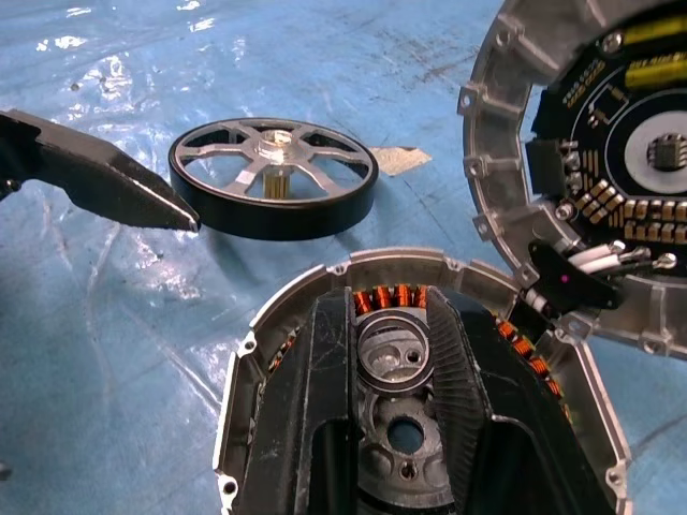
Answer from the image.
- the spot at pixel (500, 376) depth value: 6.8 centimeters
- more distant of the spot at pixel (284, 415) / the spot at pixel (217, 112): the spot at pixel (217, 112)
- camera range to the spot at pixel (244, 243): 18.0 centimeters
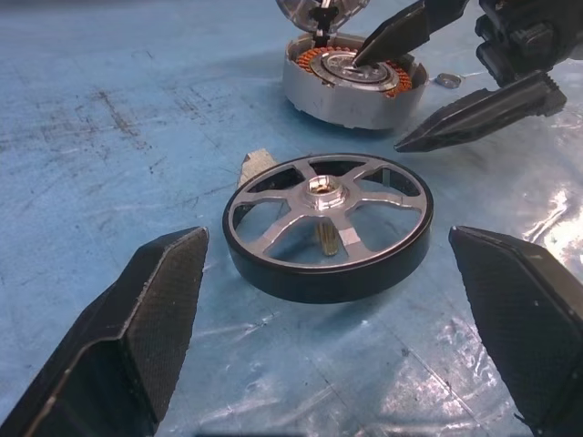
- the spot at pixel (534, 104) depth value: 17.9 centimeters
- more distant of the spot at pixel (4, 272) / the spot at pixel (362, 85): the spot at pixel (362, 85)
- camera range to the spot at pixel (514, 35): 18.2 centimeters
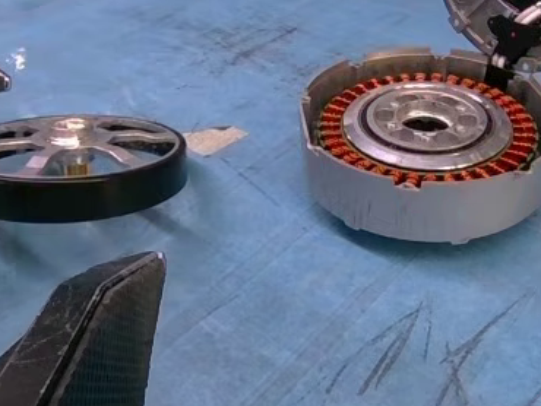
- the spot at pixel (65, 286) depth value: 8.2 centimeters
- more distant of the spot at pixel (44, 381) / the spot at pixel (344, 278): the spot at pixel (344, 278)
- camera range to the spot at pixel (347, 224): 19.5 centimeters
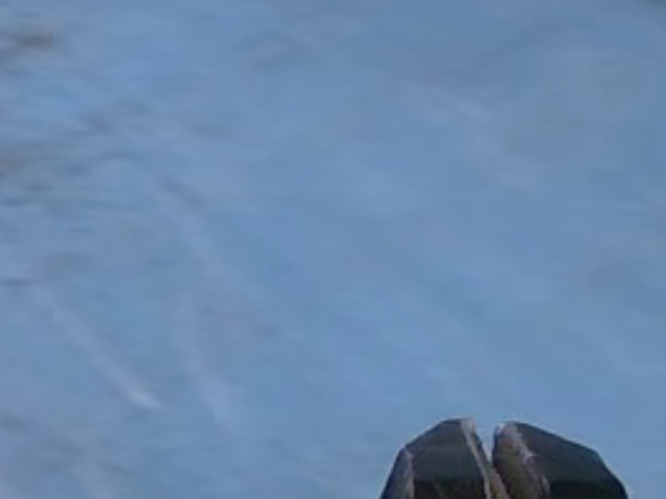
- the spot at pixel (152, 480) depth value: 18.0 centimeters
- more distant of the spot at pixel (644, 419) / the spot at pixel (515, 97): the spot at pixel (515, 97)
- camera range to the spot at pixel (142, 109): 27.0 centimeters
